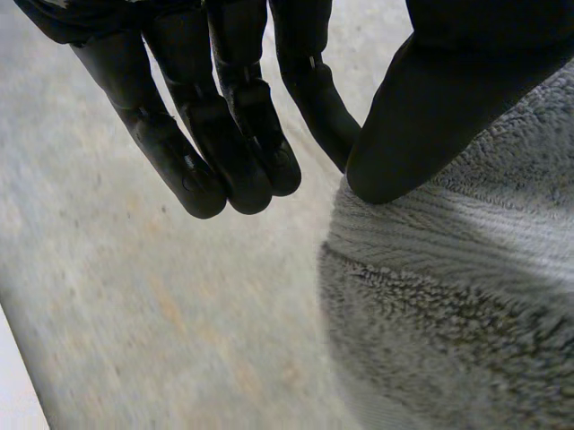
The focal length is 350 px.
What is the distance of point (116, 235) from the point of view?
594mm

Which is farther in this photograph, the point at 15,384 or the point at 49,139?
the point at 49,139

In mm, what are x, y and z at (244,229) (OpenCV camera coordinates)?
(-71, 19, 577)

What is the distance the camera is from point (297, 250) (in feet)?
1.831

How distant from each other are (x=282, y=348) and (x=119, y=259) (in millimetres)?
303

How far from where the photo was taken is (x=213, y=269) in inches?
22.05

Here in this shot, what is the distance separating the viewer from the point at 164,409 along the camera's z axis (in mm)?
498

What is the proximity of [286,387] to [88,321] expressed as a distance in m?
0.326

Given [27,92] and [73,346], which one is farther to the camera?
[27,92]

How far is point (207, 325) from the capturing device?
532 millimetres

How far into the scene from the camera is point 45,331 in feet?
1.803

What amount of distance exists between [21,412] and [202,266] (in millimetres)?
324

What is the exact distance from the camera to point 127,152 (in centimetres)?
64.3

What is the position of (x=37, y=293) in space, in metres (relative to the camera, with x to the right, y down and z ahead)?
(-0.411, 0.124, 0.572)

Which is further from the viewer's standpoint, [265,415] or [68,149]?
[68,149]

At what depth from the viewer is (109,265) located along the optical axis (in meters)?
0.577

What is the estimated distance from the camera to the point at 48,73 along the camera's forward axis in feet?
2.358

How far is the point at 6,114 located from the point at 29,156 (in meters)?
0.120

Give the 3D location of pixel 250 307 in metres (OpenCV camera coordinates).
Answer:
(-0.056, 0.137, 0.535)

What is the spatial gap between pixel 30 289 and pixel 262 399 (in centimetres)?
41.9

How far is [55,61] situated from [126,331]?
0.588 metres
